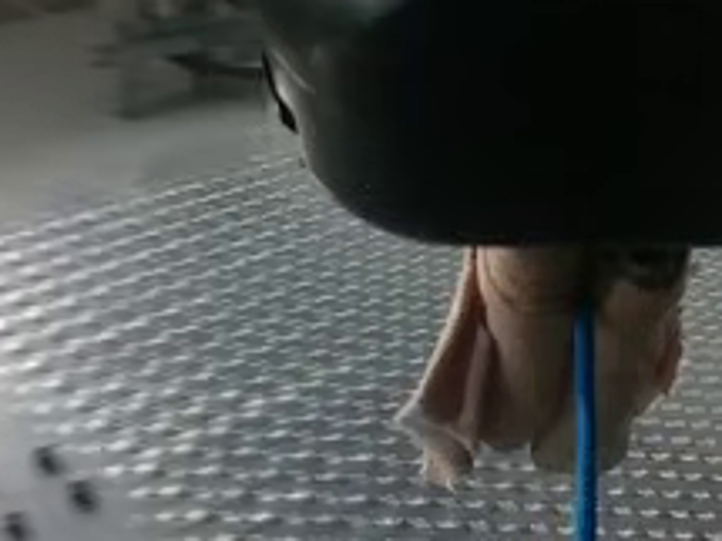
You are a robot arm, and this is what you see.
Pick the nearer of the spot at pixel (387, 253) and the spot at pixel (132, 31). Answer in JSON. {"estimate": "spot at pixel (387, 253)"}
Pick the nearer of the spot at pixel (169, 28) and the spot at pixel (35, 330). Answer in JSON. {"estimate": "spot at pixel (35, 330)"}
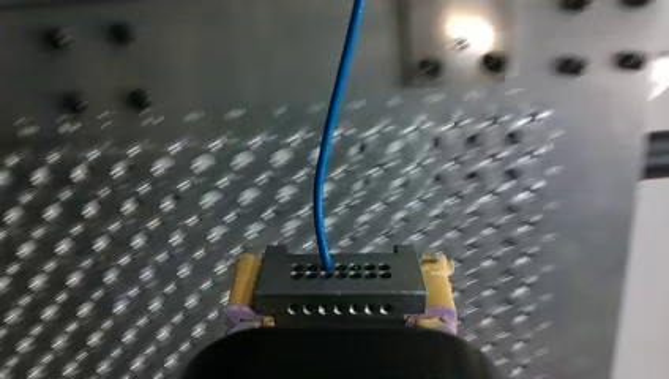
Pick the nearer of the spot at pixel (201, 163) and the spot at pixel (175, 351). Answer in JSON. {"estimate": "spot at pixel (201, 163)"}
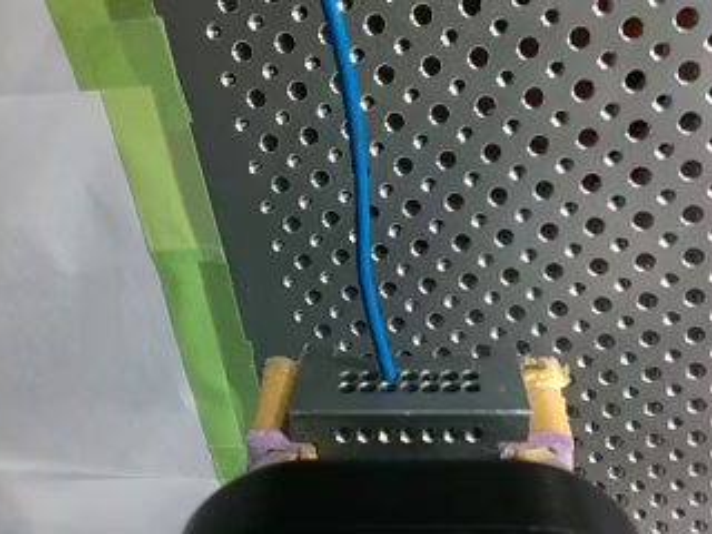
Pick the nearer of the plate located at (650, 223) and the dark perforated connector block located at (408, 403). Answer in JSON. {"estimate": "dark perforated connector block"}
